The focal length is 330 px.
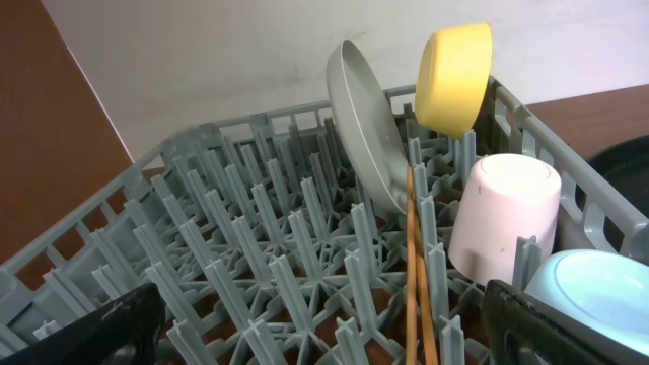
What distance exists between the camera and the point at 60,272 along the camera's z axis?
33.7 centimetres

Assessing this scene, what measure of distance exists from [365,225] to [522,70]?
44.4 cm

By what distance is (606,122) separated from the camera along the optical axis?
1.503 feet

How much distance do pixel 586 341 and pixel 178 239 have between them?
43.1cm

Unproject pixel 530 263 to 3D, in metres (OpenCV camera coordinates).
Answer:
(0.127, 0.049, 0.201)

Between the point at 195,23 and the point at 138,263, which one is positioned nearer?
the point at 138,263

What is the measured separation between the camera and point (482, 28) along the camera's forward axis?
305mm

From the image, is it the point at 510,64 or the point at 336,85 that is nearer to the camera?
the point at 336,85

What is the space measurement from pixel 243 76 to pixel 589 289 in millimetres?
579

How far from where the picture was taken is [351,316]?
0.894 feet

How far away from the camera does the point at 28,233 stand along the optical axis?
0.49m

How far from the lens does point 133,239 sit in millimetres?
426

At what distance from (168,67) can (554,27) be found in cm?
65.1

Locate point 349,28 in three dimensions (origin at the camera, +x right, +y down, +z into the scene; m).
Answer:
(0.039, -0.252, 0.536)

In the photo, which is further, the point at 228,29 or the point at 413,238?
the point at 228,29

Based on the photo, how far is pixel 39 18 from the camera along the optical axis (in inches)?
22.40

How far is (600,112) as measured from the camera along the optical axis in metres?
0.49
